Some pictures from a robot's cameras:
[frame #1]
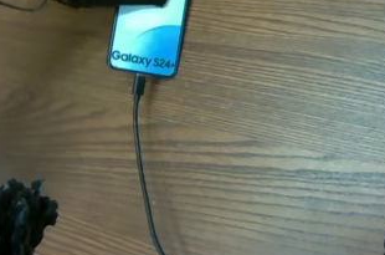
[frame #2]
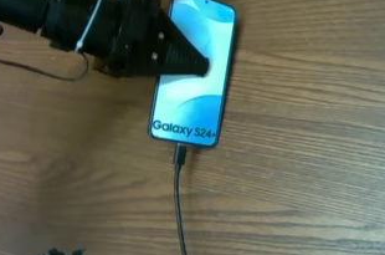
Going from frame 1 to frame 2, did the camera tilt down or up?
up
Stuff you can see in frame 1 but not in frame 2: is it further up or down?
down
